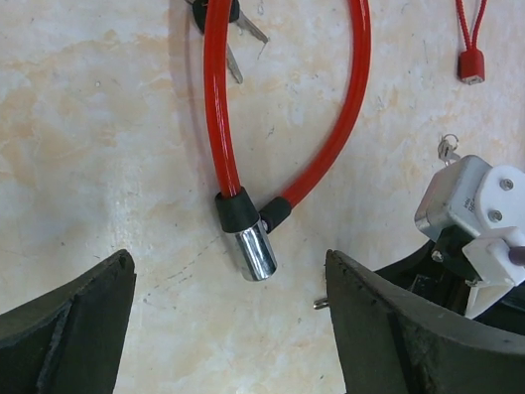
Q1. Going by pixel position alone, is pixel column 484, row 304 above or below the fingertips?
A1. Pixel column 484, row 304 appears below the fingertips in the photo.

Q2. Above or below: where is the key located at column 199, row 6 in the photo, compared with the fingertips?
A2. In the photo, the key located at column 199, row 6 is above the fingertips.

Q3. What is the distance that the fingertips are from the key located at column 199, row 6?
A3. My estimate: 6.1 inches.

